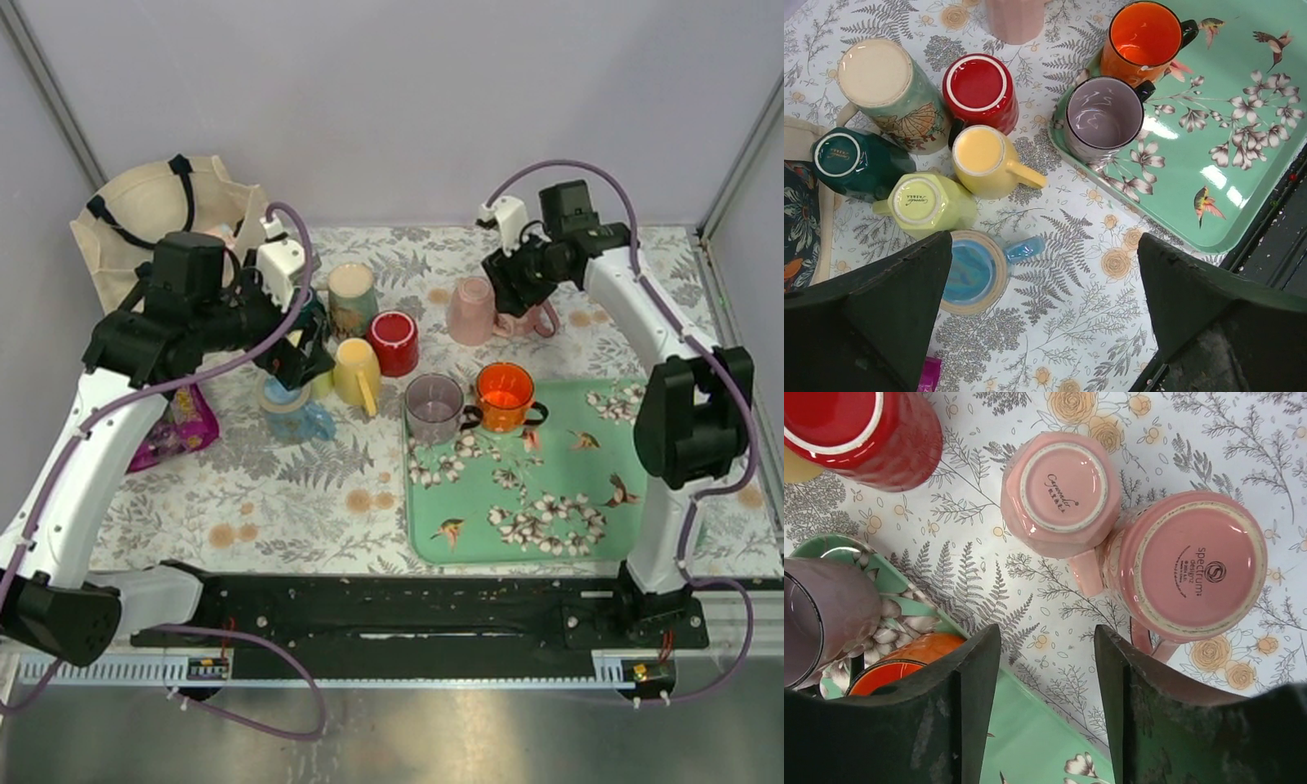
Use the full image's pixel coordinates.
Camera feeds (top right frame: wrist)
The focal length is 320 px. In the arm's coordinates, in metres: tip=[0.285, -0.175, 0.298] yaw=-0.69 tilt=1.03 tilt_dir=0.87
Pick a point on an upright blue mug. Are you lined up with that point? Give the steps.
Upright blue mug: at (972, 269)
Spot straight below the gripper: (1039, 247)
Error right in the image ≈ -0.065 m
Error up in the image ≈ -0.023 m
Image right, in the arm's axes = (cos(yaw), sin(yaw)) = (cos(-0.69), sin(-0.69)) = (0.771, -0.637)
Image up, in the arm's axes = (-sin(yaw), cos(yaw)) = (0.637, 0.771)
Move = error right × image right + error up × image up = -0.065 × (0.771, -0.637) + (-0.023) × (0.637, 0.771) = (-0.065, 0.024) m
Target = tip + move = (0.285, -0.175) + (-0.065, 0.024) = (0.220, -0.151) m
Distance to move = √((-0.065)² + 0.024²) = 0.069 m
Lined up (within 0.02 m)? 0.069 ≥ 0.02, so no
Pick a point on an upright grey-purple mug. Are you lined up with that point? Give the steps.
Upright grey-purple mug: at (1103, 122)
Spot straight below the gripper: (1039, 247)
Error right in the image ≈ 0.085 m
Error up in the image ≈ 0.173 m
Image right, in the arm's axes = (cos(yaw), sin(yaw)) = (cos(-0.69), sin(-0.69)) = (0.771, -0.637)
Image up, in the arm's axes = (-sin(yaw), cos(yaw)) = (0.637, 0.771)
Move = error right × image right + error up × image up = 0.085 × (0.771, -0.637) + 0.173 × (0.637, 0.771) = (0.176, 0.079) m
Target = tip + move = (0.285, -0.175) + (0.176, 0.079) = (0.461, -0.096) m
Distance to move = √(0.176² + 0.079²) = 0.193 m
Lined up (within 0.02 m)? 0.193 ≥ 0.02, so no
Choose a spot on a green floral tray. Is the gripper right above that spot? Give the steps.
Green floral tray: at (1242, 147)
Spot straight below the gripper: (1039, 247)
Error right in the image ≈ 0.289 m
Error up in the image ≈ 0.148 m
Image right, in the arm's axes = (cos(yaw), sin(yaw)) = (cos(-0.69), sin(-0.69)) = (0.771, -0.637)
Image up, in the arm's axes = (-sin(yaw), cos(yaw)) = (0.637, 0.771)
Move = error right × image right + error up × image up = 0.289 × (0.771, -0.637) + 0.148 × (0.637, 0.771) = (0.317, -0.070) m
Target = tip + move = (0.285, -0.175) + (0.317, -0.070) = (0.602, -0.245) m
Distance to move = √(0.317² + (-0.070)²) = 0.325 m
Lined up (within 0.02 m)? 0.325 ≥ 0.02, so no
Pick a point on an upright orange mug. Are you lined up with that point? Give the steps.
Upright orange mug: at (1144, 36)
Spot straight below the gripper: (1039, 247)
Error right in the image ≈ 0.136 m
Error up in the image ≈ 0.282 m
Image right, in the arm's axes = (cos(yaw), sin(yaw)) = (cos(-0.69), sin(-0.69)) = (0.771, -0.637)
Image up, in the arm's axes = (-sin(yaw), cos(yaw)) = (0.637, 0.771)
Move = error right × image right + error up × image up = 0.136 × (0.771, -0.637) + 0.282 × (0.637, 0.771) = (0.284, 0.131) m
Target = tip + move = (0.285, -0.175) + (0.284, 0.131) = (0.569, -0.044) m
Distance to move = √(0.284² + 0.131²) = 0.313 m
Lined up (within 0.02 m)? 0.313 ≥ 0.02, so no
